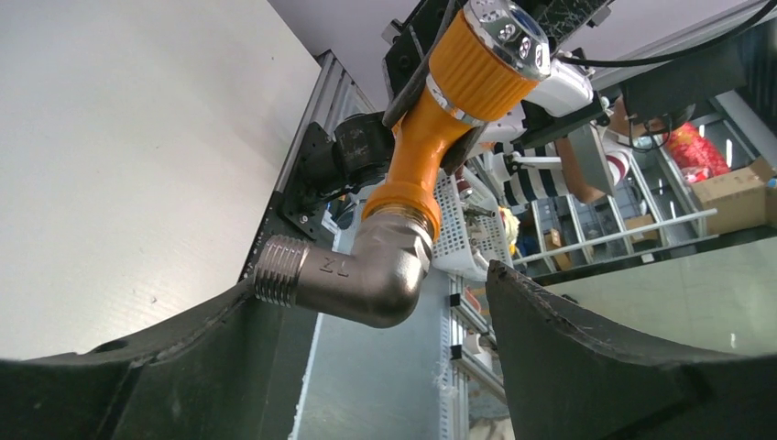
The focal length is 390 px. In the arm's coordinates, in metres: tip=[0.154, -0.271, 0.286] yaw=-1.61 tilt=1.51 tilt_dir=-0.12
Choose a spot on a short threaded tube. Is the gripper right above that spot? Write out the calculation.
Short threaded tube: at (284, 252)
Where the gripper would land: (63, 369)
Error right in the image ≈ -0.046 m (as if seen from straight overhead; perspective puts the point's pixel right of the landing spot)
Error up in the image ≈ -0.014 m (as if seen from straight overhead; perspective puts the point's pixel above the landing spot)
Image right, in the arm's axes = (cos(yaw), sin(yaw)) = (cos(-1.61), sin(-1.61)) = (-0.039, -0.999)
Image up, in the arm's axes = (-sin(yaw), cos(yaw)) = (0.999, -0.039)
Move = error right × image right + error up × image up = -0.046 × (-0.039, -0.999) + (-0.014) × (0.999, -0.039) = (-0.012, 0.046) m
Goal = tip + move = (0.154, -0.271) + (-0.012, 0.046) = (0.142, -0.225) m
Distance to move = √((-0.012)² + 0.046²) = 0.048 m
Lined up (within 0.02 m)? 0.048 ≥ 0.02, so no
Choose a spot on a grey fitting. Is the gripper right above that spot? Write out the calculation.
Grey fitting: at (360, 286)
Where the gripper would land: (63, 369)
Error right in the image ≈ -0.031 m (as if seen from straight overhead; perspective puts the point's pixel right of the landing spot)
Error up in the image ≈ -0.023 m (as if seen from straight overhead; perspective puts the point's pixel above the landing spot)
Image right, in the arm's axes = (cos(yaw), sin(yaw)) = (cos(-1.61), sin(-1.61)) = (-0.039, -0.999)
Image up, in the arm's axes = (-sin(yaw), cos(yaw)) = (0.999, -0.039)
Move = error right × image right + error up × image up = -0.031 × (-0.039, -0.999) + (-0.023) × (0.999, -0.039) = (-0.022, 0.032) m
Goal = tip + move = (0.154, -0.271) + (-0.022, 0.032) = (0.132, -0.239) m
Distance to move = √((-0.022)² + 0.032²) = 0.039 m
Lined up (within 0.02 m)? 0.039 ≥ 0.02, so no
